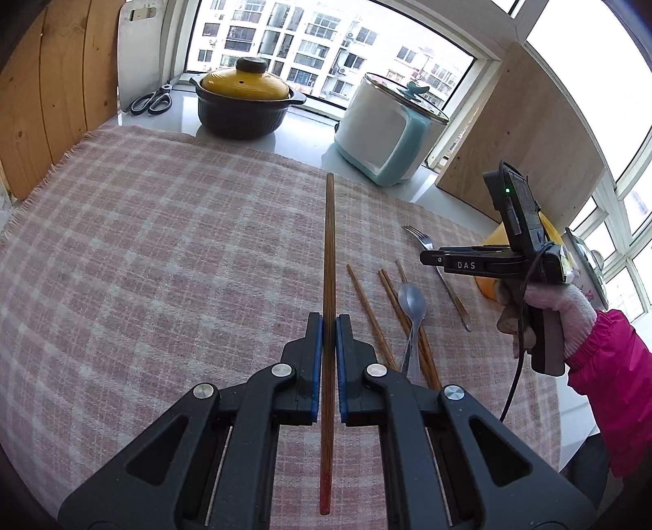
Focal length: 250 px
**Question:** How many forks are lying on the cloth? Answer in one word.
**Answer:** One

**Question:** ok so the spoon at <413, 310> and the surface at <407, 204>, which one is further away from the camera in this shot
**Answer:** the surface at <407, 204>

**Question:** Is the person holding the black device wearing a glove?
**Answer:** Yes, a light-coloured one

**Question:** Find the distance between the surface at <443, 80> and the spoon at <413, 310>. No need to be exact.
**Answer:** roughly 53 centimeters

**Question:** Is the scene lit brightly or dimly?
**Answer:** Brightly, with daylight

